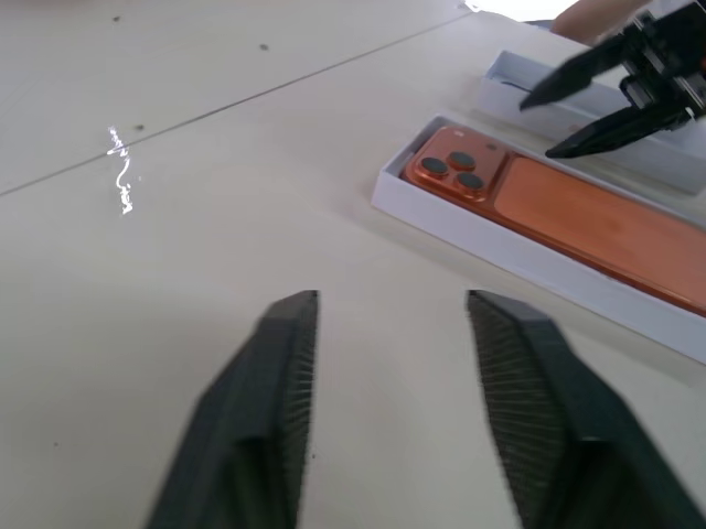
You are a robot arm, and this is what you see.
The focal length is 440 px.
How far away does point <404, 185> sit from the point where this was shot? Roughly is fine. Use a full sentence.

The camera sees point <404, 185> at a depth of 21 cm.

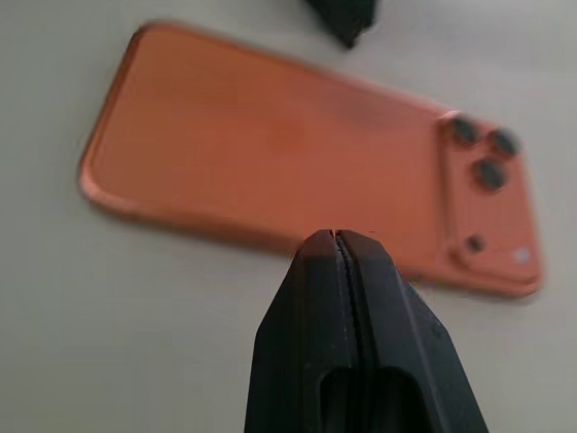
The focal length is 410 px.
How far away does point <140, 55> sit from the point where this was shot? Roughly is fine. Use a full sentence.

The camera sees point <140, 55> at a depth of 14 cm.

